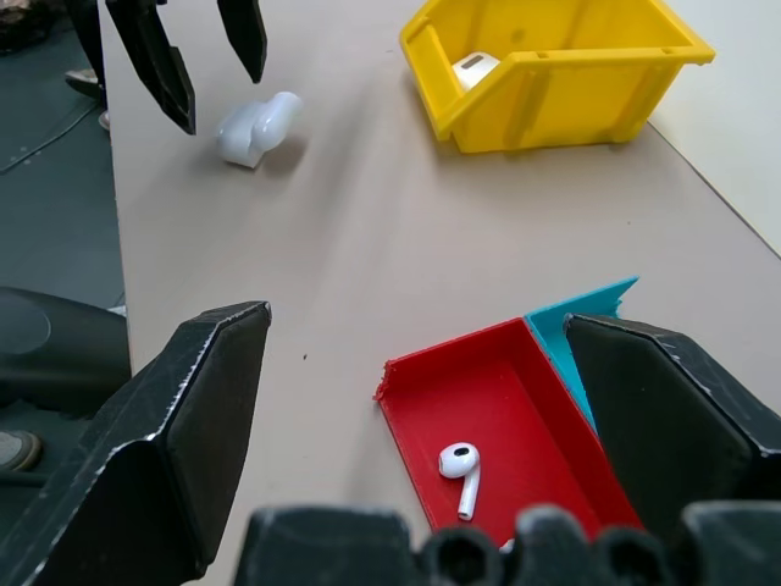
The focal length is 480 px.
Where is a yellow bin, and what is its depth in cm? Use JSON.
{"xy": [587, 67], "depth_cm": 29.3}
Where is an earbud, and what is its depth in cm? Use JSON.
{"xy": [459, 458], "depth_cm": 21.7}
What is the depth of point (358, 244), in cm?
29.6
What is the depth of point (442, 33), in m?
0.370
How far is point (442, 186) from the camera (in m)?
0.330
